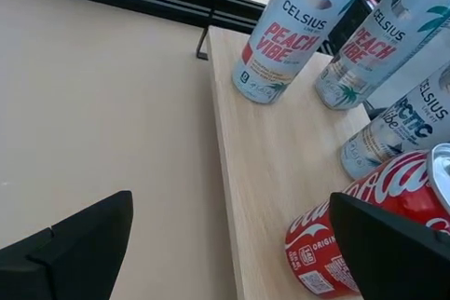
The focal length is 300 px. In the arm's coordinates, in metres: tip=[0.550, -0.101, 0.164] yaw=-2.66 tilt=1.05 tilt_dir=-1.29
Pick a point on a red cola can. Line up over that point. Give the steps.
Red cola can: pixel (410, 200)
Going straight down, the gripper lands at: (153, 297)
Offset right in the picture ≈ 0.088 m
Offset up in the picture ≈ 0.015 m
Picture right, in the arm's axes = (cos(yaw), sin(yaw)) = (cos(-2.66), sin(-2.66)) = (-0.886, -0.463)
Picture up, in the arm's axes = (-sin(yaw), cos(yaw)) = (0.463, -0.886)
Move = offset right × picture right + offset up × picture up = 0.088 × (-0.886, -0.463) + 0.015 × (0.463, -0.886) = (-0.071, -0.054) m
New position = tip + move = (0.550, -0.101) + (-0.071, -0.054) = (0.479, -0.155) m
Distance to move = √((-0.071)² + (-0.054)²) = 0.089 m
Lined up to begin with (within 0.02 m)? 0.089 ≥ 0.02, so no
